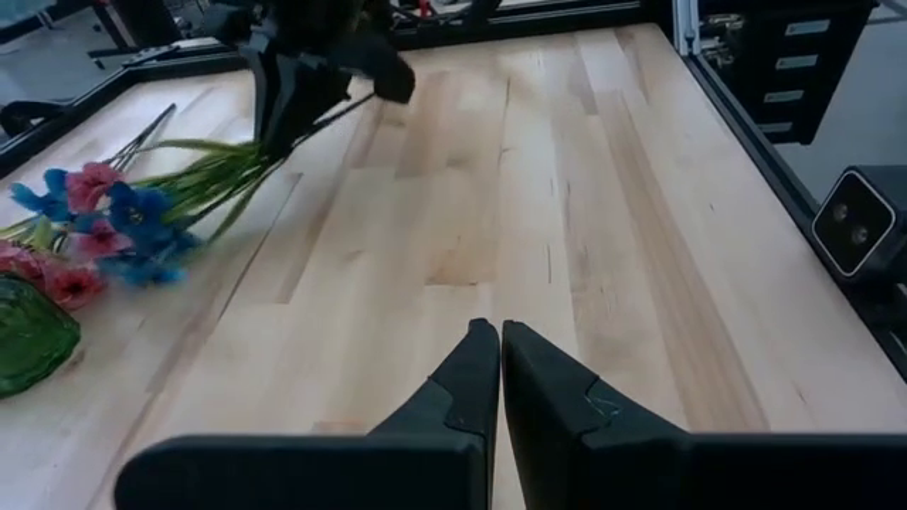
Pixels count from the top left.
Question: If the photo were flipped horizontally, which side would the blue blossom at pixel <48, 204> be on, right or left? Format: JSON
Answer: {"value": "right"}

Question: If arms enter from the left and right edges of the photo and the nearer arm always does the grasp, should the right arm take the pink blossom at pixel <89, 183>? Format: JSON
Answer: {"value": "no"}

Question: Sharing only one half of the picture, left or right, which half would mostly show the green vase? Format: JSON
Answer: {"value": "left"}

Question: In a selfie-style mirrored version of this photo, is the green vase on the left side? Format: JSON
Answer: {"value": "no"}

